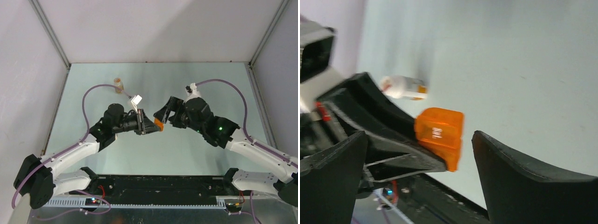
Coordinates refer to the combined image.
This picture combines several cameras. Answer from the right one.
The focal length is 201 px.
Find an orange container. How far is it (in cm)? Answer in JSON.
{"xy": [440, 135], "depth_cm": 17.7}
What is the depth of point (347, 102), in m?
0.176
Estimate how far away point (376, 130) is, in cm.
18.2
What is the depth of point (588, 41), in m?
0.269
